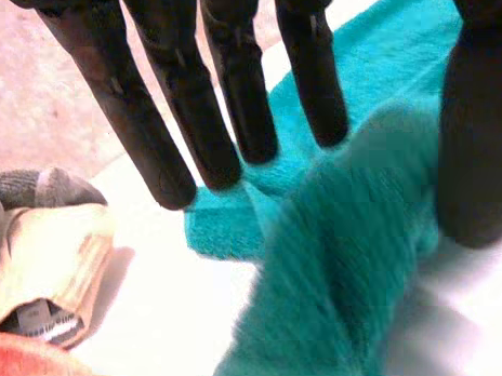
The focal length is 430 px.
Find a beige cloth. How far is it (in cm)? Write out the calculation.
Location: (48, 254)
Edges: (19, 333), (46, 209)
Apparent size = sqrt((46 - 19)**2 + (333 - 209)**2) = 127 px
True size ~ 8.5 cm
Depth = focal length * true size / apparent size = 430 * 8.5 / 127 = 28.8 cm
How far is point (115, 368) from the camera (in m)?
0.23
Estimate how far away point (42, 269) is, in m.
0.26
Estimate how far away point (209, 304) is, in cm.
23.8
